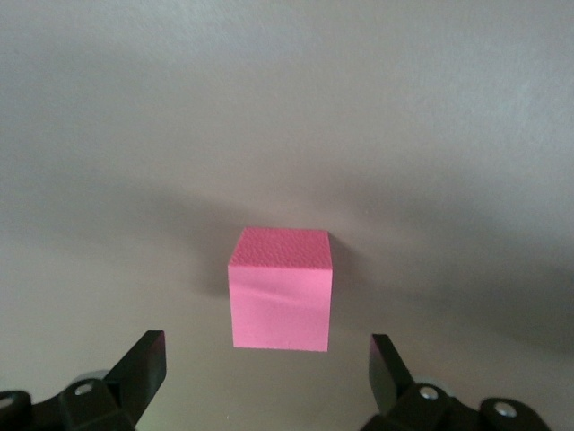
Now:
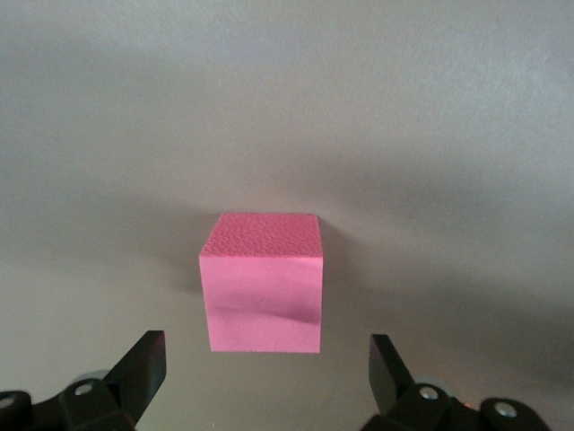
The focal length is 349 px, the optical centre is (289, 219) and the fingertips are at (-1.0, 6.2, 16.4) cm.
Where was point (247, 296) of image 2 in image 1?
[267, 301]
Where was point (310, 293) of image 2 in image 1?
[321, 300]
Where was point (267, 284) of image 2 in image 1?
[284, 291]
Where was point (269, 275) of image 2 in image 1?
[286, 283]
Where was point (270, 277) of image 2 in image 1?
[287, 286]
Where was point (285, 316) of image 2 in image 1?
[298, 319]
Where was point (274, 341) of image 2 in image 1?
[288, 340]
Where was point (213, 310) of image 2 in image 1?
[238, 312]
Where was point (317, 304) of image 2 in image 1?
[326, 310]
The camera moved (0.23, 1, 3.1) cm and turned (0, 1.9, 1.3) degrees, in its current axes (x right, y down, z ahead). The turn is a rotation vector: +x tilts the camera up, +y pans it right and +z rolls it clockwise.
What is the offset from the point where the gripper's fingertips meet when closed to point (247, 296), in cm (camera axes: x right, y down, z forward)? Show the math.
In image 1: (267, 301)
Lens distortion: small
With the camera's turn undone = (267, 301) rotated by (0, -1.9, -1.3) degrees = (257, 302)
Parallax in x = 257 - 247 = 10 px
Pixels from centre = 257 - 289 = -32 px
Depth = (focal length × move right - pixels from centre × move ahead) / parallax = (349 × 0.23 - (-32) × 3.1) / 10 = (80.27 - (-99.2)) / 10 = 179.47 / 10 = 17.9 cm
Right of the camera = (x - centre x) × depth / focal length = (247 - 289) × 17.9 / 349 = -2.2 cm
Down from the camera = (y - centre y) × depth / focal length = (296 - 219) × 17.9 / 349 = 3.9 cm
From the fingertips = (right, down, depth) - fingertips = (-2.2, 3.9, 17.9) - (-1.0, 6.2, 16.4) = (-1.2, -2.3, 1.5) cm
Would the fingertips close on that exact spot? no
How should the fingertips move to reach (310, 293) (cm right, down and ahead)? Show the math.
In image 1: (321, 300)
Lens distortion: small
With the camera's turn undone = (321, 300) rotated by (0, -1.9, -1.3) degrees = (311, 299)
Parallax in y = 299 - 293 = 6 px, too small to triangulate
Depth by eye ≈ 17.5 cm
Right of the camera = (x - centre x) × depth / focal length = (310 - 289) × 17.5 / 349 = 1.1 cm
Down from the camera = (y - centre y) × depth / focal length = (293 - 219) × 17.5 / 349 = 3.7 cm
From the fingertips = (right, down, depth) - fingertips = (1.1, 3.7, 17.5) - (-1.0, 6.2, 16.4) = (2.1, -2.5, 1.1) cm
Would the fingertips close on that exact spot? no
